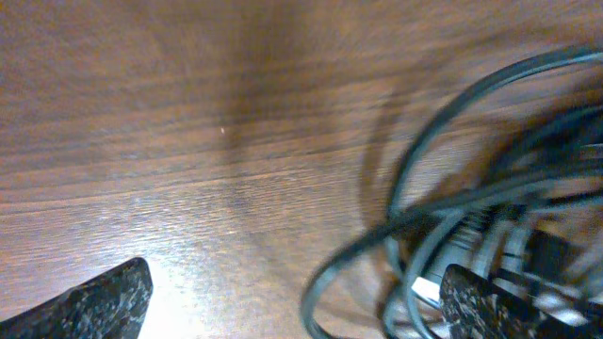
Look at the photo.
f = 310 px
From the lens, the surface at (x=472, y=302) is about 8.1 cm away.
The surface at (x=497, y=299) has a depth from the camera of 7.2 cm.
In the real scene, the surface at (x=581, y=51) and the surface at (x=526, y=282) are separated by 10.3 cm, point to point.
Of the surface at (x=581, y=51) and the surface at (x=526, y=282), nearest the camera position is the surface at (x=581, y=51).
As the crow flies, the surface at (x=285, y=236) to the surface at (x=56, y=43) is 11.5 cm.
